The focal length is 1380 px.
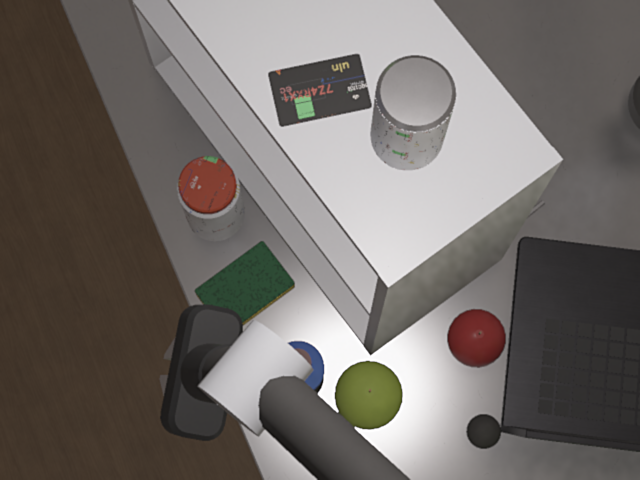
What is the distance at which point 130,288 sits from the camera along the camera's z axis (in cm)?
259.7

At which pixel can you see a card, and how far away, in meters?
(319, 90), 1.245 meters

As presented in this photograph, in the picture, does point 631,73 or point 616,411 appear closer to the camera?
point 616,411

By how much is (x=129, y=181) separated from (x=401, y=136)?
5.162 ft

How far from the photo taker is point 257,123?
145.1 centimetres

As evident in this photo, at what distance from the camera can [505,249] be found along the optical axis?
5.150 ft

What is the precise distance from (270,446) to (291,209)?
31.5 centimetres

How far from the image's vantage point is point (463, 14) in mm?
1711

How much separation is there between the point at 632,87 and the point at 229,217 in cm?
52.0

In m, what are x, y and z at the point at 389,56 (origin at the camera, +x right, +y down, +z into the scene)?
(0.063, -0.167, 1.254)

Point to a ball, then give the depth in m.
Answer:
(483, 431), 1.554 m

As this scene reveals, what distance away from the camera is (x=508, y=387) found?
1.593 meters

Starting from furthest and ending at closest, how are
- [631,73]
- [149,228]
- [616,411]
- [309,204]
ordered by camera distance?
[149,228], [631,73], [616,411], [309,204]

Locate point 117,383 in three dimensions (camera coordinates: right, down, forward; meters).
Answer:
(-0.376, 0.266, 2.556)

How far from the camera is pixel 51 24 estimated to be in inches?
106.98

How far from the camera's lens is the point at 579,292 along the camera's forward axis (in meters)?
1.619

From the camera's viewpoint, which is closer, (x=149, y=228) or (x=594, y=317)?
(x=594, y=317)

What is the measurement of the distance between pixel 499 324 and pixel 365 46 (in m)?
0.448

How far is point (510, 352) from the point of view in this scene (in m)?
1.603
